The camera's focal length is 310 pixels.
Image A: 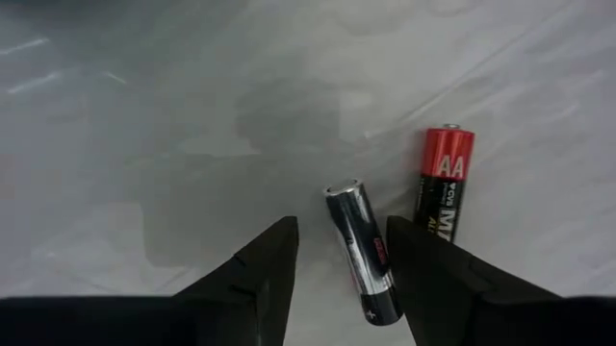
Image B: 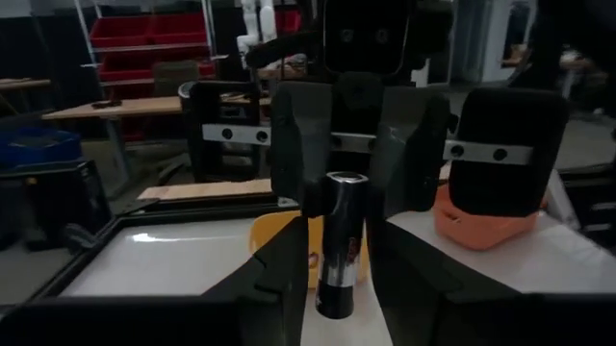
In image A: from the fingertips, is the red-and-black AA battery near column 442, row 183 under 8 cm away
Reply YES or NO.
YES

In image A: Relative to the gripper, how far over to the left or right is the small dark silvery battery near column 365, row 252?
0.8 cm to the right

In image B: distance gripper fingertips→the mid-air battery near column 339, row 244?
1.0 cm

